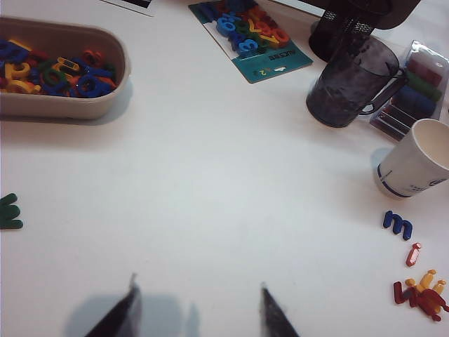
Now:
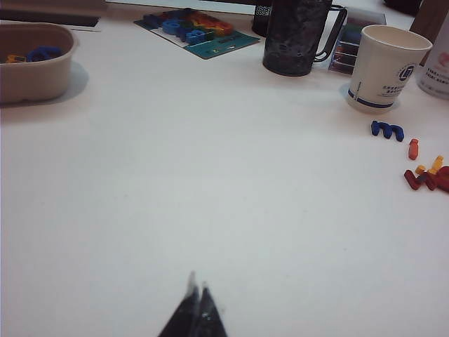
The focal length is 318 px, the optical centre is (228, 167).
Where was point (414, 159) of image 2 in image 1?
[410, 266]
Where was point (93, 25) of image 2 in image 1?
[146, 5]
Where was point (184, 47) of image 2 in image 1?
[232, 59]
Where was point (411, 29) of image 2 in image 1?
out of view
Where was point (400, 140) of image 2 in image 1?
[406, 239]
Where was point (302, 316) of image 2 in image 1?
out of view
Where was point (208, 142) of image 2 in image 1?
[229, 206]
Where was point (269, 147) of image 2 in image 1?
[283, 223]
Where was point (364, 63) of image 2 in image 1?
[401, 158]
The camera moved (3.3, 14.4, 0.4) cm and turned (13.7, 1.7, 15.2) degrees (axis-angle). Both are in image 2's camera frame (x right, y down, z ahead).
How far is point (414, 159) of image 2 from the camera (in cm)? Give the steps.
Match in image 1: (410, 266)
Lens distortion: small
Corrected for the turn = (410, 266) rotated by (-13.7, -1.7, -15.2) degrees = (445, 297)
Disparity in y = 297 − 159 = 138 px
Pixels from centre = 297 − 167 = 130 px
Depth = (focal length × move down − pixels from centre × move ahead) ÷ disparity = (318 × 14.4 − 130 × 0.4) ÷ 138 = (4579.2 − 52) ÷ 138 = 4527.2 ÷ 138 = 32.8 cm
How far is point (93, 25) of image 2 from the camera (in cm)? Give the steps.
Match in image 1: (146, 5)
Lens distortion: small
Corrected for the turn = (146, 5) rotated by (-13.7, -1.7, -15.2) degrees = (115, 116)
Disparity in y = 116 − 25 = 91 px
Pixels from centre = 116 − 167 = -51 px
Depth = (focal length × move down − pixels from centre × move ahead) ÷ disparity = (318 × 14.4 − (-51) × 0.4) ÷ 91 = (4579.2 − (-20.4)) ÷ 91 = 4599.6 ÷ 91 = 50.5 cm
